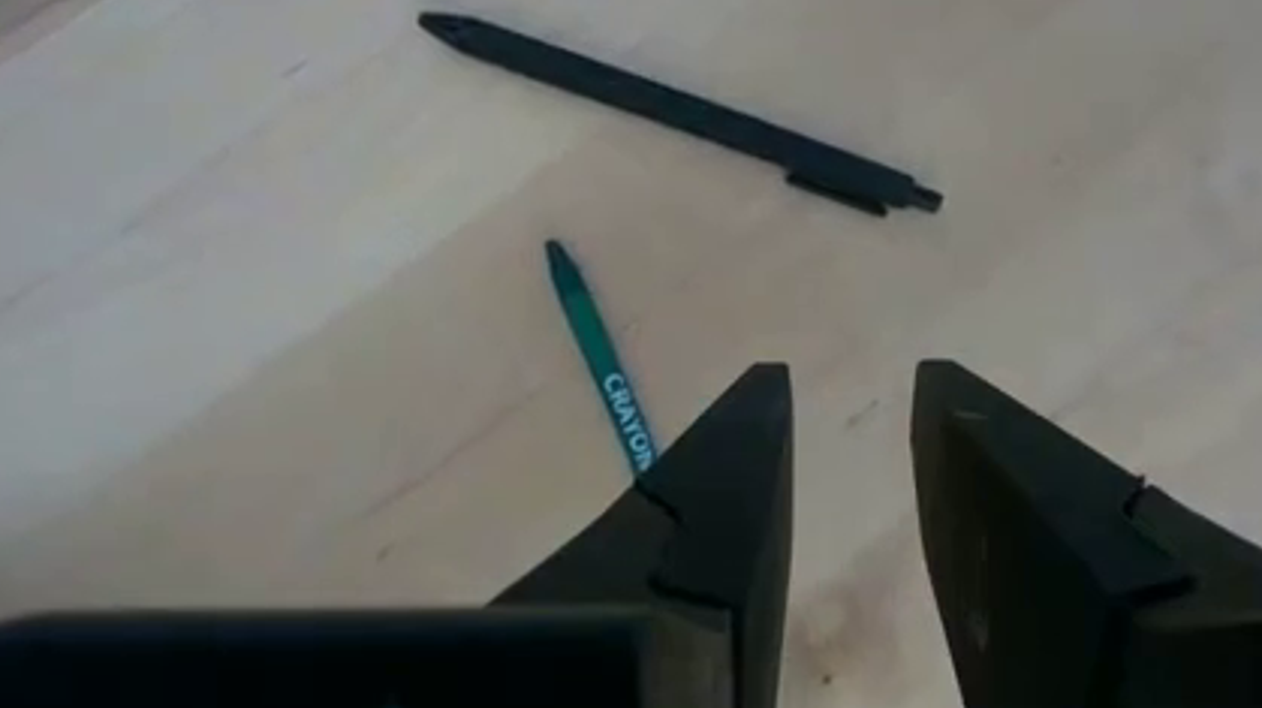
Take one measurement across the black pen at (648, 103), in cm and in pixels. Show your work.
Physical span ~ 14.5 cm
Edges: (420, 18), (931, 209)
Span in the image = sqrt((931 - 420)**2 + (209 - 18)**2) = 546 px
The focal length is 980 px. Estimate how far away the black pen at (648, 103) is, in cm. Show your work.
Depth = focal length * physical span / span in the image = 980 * 14.5 / 546 = 26.0 cm
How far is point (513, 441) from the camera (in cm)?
26.2
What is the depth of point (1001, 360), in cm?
28.6
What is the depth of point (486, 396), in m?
0.26
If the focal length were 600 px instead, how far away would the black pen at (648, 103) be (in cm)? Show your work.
Depth = focal length * physical span / span in the image = 600 * 14.5 / 546 = 15.9 cm
